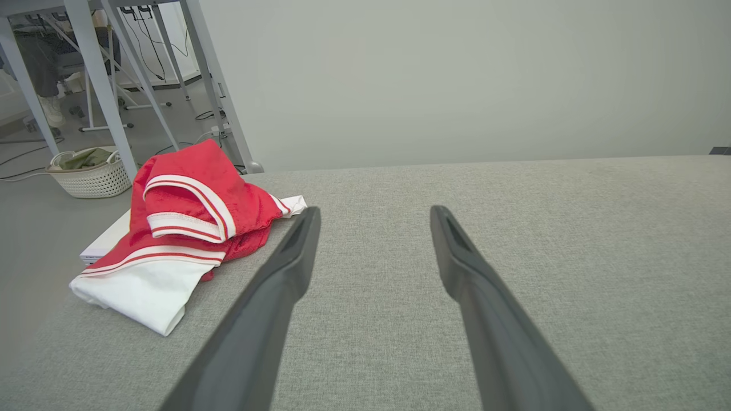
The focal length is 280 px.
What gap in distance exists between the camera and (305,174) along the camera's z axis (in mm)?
478

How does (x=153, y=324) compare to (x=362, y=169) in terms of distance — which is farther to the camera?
(x=362, y=169)

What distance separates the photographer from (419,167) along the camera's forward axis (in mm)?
464

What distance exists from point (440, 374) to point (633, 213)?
0.310 metres

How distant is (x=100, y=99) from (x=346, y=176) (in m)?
0.940

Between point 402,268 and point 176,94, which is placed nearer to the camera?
point 402,268

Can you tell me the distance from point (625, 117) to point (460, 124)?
350mm

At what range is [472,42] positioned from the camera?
0.528 metres

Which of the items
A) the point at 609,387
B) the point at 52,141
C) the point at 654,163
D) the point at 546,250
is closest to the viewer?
the point at 609,387

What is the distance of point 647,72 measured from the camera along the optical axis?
519 millimetres

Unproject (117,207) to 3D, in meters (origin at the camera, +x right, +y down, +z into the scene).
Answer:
(-0.988, 0.045, 1.084)

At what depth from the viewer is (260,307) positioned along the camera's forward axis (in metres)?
0.067

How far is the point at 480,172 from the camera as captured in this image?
433 millimetres

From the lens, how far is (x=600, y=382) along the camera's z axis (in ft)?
0.622

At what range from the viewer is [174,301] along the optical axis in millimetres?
254

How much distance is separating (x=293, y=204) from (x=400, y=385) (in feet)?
0.790

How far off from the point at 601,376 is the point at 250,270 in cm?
31.6

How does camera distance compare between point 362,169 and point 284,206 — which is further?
point 362,169

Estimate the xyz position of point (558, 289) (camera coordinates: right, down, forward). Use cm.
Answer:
(17.7, 8.5, 24.8)

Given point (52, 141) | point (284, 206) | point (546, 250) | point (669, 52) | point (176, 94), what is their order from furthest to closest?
point (176, 94)
point (52, 141)
point (669, 52)
point (284, 206)
point (546, 250)

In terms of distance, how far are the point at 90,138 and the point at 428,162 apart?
225.4cm

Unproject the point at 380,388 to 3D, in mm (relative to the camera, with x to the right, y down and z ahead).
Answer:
(12, 141, 201)

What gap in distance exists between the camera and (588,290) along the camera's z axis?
244mm
